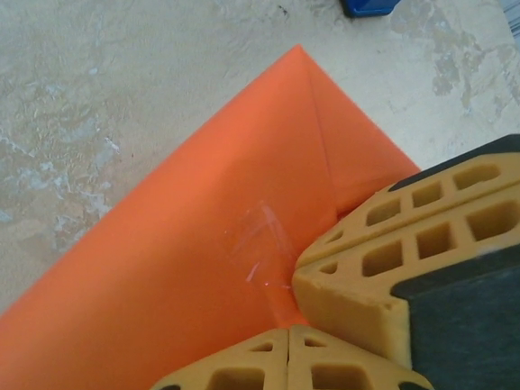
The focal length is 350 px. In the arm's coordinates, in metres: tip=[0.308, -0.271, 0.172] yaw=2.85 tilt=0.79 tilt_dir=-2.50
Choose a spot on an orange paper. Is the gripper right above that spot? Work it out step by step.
Orange paper: pixel (178, 276)
Where the gripper would land: (164, 297)
Error right in the picture ≈ -0.030 m (measured parallel to the ground, though from here the point appears right of the landing spot)
Error up in the picture ≈ 0.017 m
Picture right, in the arm's axes = (cos(yaw), sin(yaw)) = (cos(2.85), sin(2.85)) = (-0.958, 0.287)
Picture up, in the arm's axes = (-sin(yaw), cos(yaw)) = (-0.287, -0.958)
Move = error right × picture right + error up × picture up = -0.030 × (-0.958, 0.287) + 0.017 × (-0.287, -0.958) = (0.024, -0.025) m
Goal = tip + move = (0.308, -0.271) + (0.024, -0.025) = (0.332, -0.296) m
Length of the move = √(0.024² + (-0.025)²) = 0.035 m
Lined up (within 0.02 m)? 0.035 ≥ 0.02, so no
